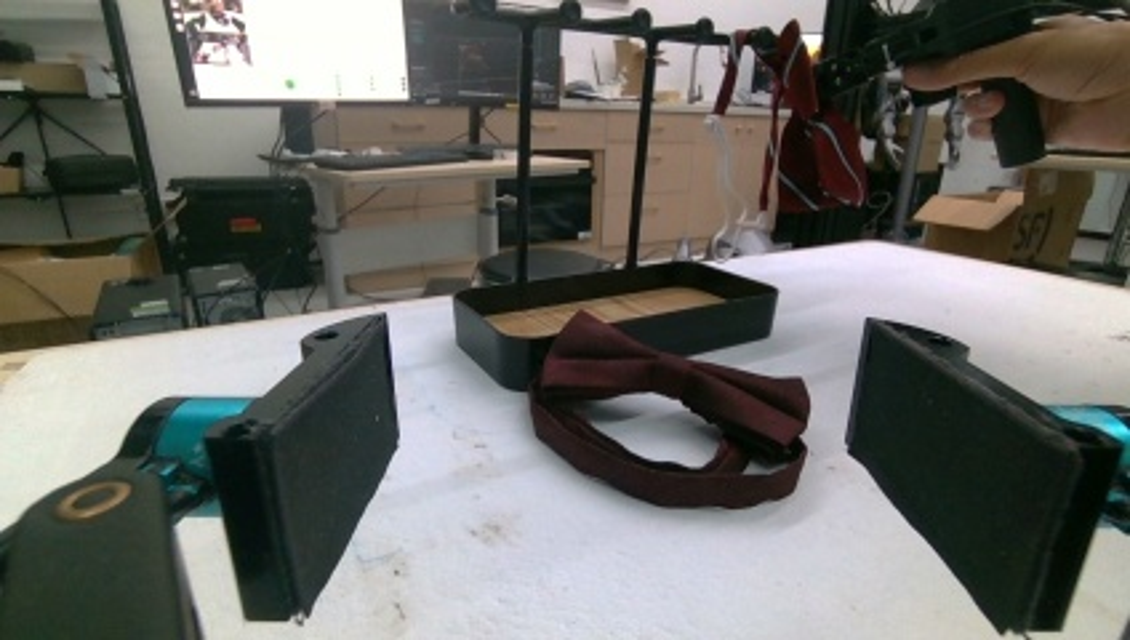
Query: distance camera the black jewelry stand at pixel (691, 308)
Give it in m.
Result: 0.336 meters from the camera.
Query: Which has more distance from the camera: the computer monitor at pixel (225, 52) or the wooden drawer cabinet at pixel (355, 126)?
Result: It would be the wooden drawer cabinet.
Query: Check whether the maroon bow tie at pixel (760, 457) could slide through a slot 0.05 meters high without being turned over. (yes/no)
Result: Yes.
